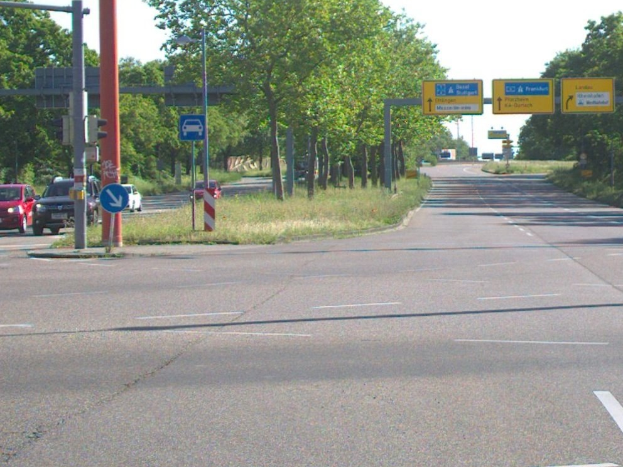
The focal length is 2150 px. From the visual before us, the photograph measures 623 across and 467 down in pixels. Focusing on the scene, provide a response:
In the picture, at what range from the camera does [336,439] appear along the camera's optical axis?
1288cm

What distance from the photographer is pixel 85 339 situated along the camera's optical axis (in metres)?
20.6

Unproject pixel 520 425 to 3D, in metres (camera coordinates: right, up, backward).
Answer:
(1.32, -1.21, -13.58)

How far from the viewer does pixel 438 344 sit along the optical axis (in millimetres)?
19909

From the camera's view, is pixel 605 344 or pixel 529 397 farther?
pixel 605 344

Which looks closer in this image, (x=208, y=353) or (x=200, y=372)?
(x=200, y=372)

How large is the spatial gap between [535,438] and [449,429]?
0.71 metres

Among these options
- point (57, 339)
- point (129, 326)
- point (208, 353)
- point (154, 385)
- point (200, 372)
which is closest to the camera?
point (154, 385)

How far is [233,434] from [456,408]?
2.00 meters

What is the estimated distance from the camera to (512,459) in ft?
39.4

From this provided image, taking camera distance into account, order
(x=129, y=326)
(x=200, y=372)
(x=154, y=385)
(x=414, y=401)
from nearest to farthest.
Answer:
(x=414, y=401) → (x=154, y=385) → (x=200, y=372) → (x=129, y=326)

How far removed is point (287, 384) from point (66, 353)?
349 centimetres

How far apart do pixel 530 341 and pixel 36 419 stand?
24.0ft

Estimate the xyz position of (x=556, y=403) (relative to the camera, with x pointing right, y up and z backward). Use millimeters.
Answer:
(1698, -1173, -14880)

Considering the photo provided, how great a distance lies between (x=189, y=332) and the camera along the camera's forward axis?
21.3 metres

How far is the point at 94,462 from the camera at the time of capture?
12074mm

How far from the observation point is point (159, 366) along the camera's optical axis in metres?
17.8

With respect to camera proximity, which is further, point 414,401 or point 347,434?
point 414,401

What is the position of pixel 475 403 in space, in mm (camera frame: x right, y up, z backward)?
(1123, -1163, -14731)

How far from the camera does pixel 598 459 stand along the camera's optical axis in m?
12.0

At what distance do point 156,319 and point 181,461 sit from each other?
1151 centimetres

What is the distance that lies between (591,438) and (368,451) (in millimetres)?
1519

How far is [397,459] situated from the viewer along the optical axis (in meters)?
12.0
